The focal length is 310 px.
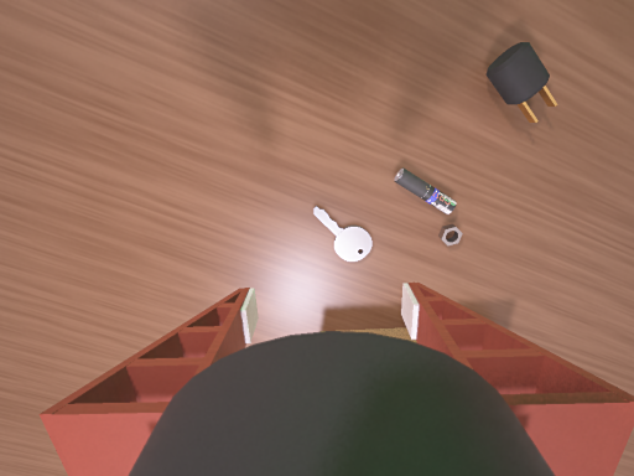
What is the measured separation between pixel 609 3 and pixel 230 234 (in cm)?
26.5

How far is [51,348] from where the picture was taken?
0.259 meters

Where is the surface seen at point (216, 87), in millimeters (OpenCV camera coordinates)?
(-61, -91, 189)

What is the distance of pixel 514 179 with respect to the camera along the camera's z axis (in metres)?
0.213

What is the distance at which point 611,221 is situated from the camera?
225mm

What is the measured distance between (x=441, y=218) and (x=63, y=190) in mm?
259

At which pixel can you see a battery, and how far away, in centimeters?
[425, 191], 20.4 centimeters

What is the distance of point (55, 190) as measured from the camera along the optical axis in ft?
0.690

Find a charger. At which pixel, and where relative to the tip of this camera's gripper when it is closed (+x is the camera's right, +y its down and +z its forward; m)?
[520, 78], offset (0.105, -0.115, 0.030)

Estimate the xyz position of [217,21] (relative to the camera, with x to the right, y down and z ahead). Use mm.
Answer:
(-56, -122, 177)

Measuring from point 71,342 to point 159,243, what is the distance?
12.4cm

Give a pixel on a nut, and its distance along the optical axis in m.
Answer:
(453, 238), 0.224 m

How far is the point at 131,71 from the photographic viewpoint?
0.607 feet

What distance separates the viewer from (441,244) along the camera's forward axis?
0.230 m

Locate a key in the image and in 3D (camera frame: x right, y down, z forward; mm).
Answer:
(347, 238), at (22, 0, 223)

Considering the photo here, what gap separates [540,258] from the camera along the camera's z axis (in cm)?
23.5

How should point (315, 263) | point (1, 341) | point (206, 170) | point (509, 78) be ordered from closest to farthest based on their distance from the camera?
point (509, 78)
point (206, 170)
point (315, 263)
point (1, 341)

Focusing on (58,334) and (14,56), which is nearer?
(14,56)

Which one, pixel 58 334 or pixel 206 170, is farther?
pixel 58 334

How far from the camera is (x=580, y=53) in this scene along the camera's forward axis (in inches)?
7.30
